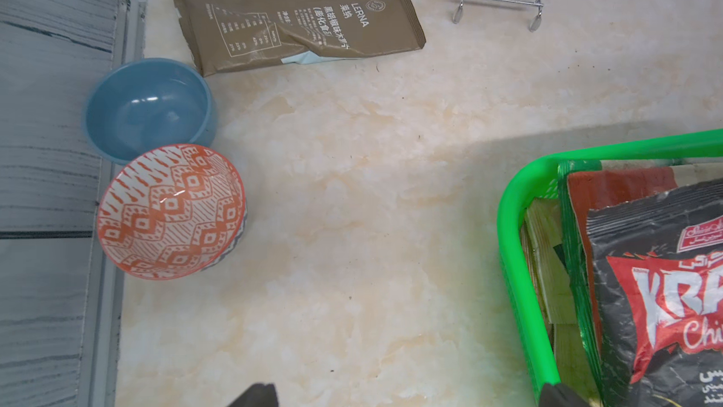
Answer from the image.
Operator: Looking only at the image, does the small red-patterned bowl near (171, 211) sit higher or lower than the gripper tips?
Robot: In the image, the small red-patterned bowl near (171, 211) appears higher than the gripper tips.
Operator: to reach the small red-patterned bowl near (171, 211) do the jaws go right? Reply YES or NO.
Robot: NO
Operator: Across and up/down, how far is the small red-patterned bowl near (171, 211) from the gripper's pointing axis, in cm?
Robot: Move 22.0 cm to the left and 2.3 cm down.
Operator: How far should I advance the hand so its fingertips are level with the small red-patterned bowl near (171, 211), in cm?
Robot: 19.0 cm ahead.
